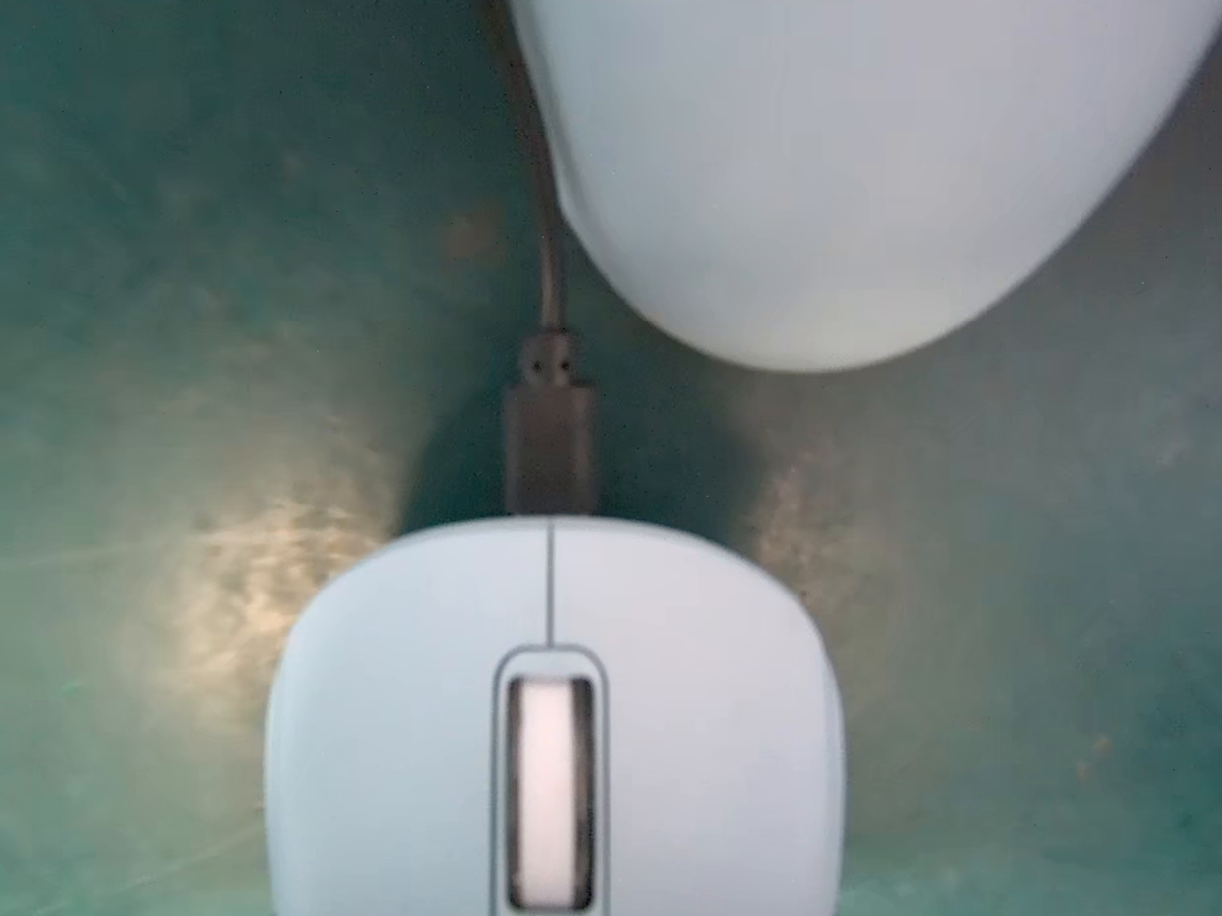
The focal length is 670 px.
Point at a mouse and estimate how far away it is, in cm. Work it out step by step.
Location: (560, 757)
Opposite edges: (267, 837), (841, 837)
Size in pixels = 841 - 267 = 574 px
Real size: about 5.9 cm
Distance from the camera = focal length * real size / size in pixels = 670 * 5.9 / 574 = 6.9 cm
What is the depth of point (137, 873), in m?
0.110
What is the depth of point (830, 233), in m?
0.062
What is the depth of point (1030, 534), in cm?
8.9
